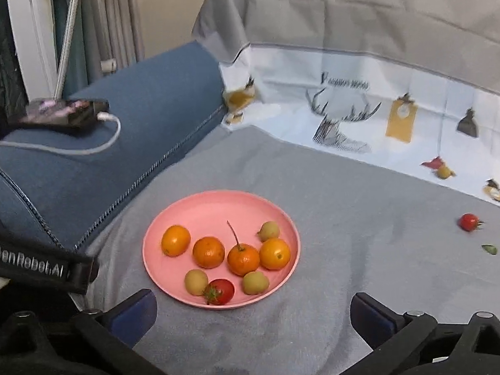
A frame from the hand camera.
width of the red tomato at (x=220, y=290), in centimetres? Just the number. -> 3.4
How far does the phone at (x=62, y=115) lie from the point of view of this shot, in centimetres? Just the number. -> 35.8
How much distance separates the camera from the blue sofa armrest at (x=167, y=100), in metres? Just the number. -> 0.510
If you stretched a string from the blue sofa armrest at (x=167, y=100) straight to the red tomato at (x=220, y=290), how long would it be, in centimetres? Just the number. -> 35.4
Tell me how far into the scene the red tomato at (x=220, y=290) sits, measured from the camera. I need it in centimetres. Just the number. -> 33.7
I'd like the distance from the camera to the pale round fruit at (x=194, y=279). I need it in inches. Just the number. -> 13.9
